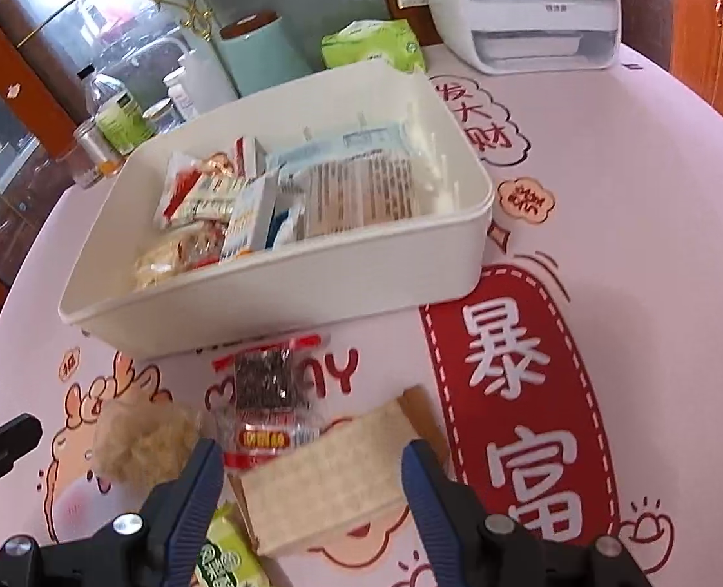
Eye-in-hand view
does point x=172, y=203 sit closer to the lens than the small green pack at x=237, y=571 does
A. Yes
B. No
B.
Straight-line distance, the teal canister at x=263, y=53 to point x=35, y=195?
A. 336.7 cm
B. 513.5 cm
C. 220.8 cm
D. 144.8 cm
D.
How far away from the viewer does the beige wafer pack at x=330, y=488 sit?
A. 8.8 cm
B. 87.8 cm
C. 40.8 cm
D. 19.0 cm
D.
Which is closer to where the photo was taken from, the pale fluffy snack pack at x=144, y=436 or the teal canister at x=263, y=53?
A. the pale fluffy snack pack
B. the teal canister
A.
Distance from camera: which is greater, the white bin at x=324, y=288 or the green tissue pack at x=372, y=46?
A. the green tissue pack
B. the white bin
A.
